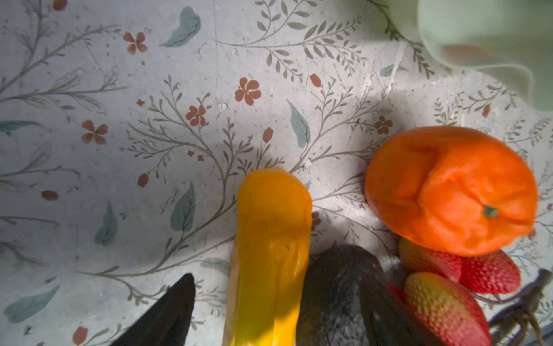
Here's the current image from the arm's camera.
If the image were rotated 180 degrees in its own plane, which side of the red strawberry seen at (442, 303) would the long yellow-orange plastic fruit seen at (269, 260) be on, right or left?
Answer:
right
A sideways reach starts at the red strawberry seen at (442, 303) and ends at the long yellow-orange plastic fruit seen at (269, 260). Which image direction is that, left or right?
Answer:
left
